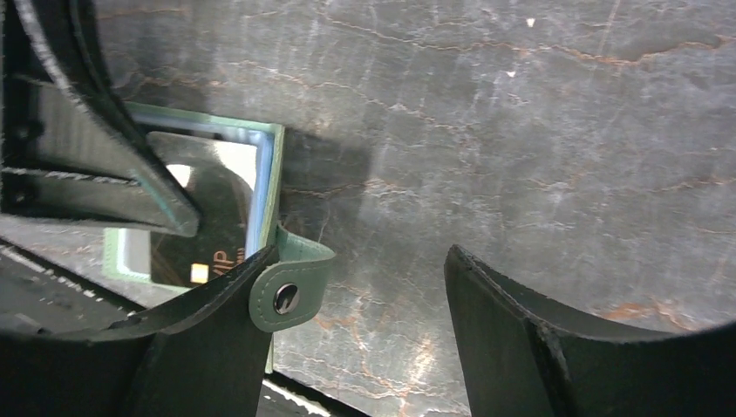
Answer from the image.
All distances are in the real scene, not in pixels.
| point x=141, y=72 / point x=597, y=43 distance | 23.7 cm |
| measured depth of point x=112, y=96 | 17.7 cm |
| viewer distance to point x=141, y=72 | 21.4 cm |
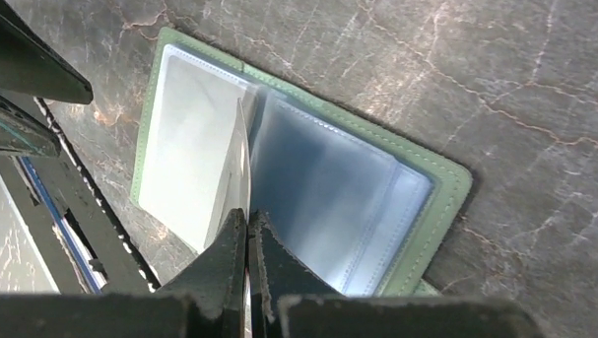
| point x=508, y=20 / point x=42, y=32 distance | 30.8 cm |
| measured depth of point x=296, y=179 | 17.3 cm |
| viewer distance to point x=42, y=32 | 29.7 cm |
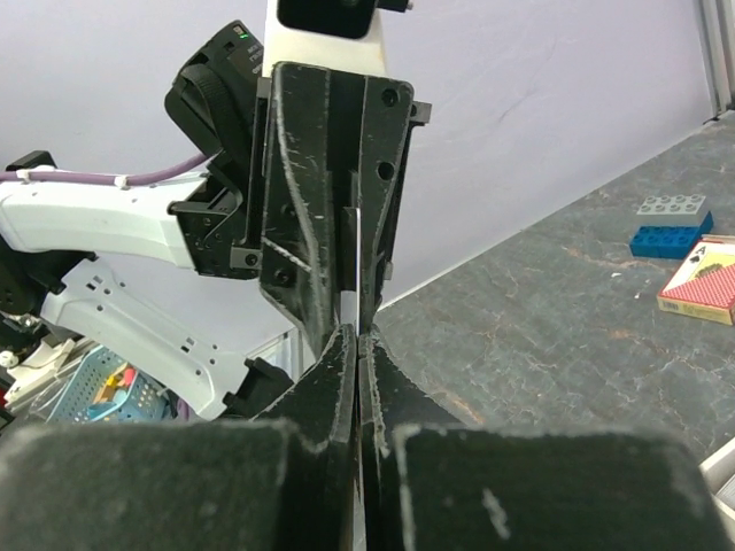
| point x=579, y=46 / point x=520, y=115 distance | 12.0 cm |
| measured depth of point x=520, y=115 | 74.6 cm |
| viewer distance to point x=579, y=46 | 71.0 cm |
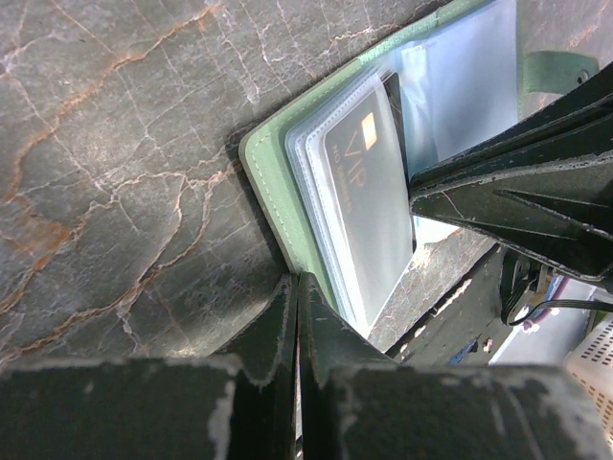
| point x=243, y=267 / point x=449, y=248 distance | 14.8 cm |
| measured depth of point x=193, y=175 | 11.3 cm |
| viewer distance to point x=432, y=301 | 24.6 cm |
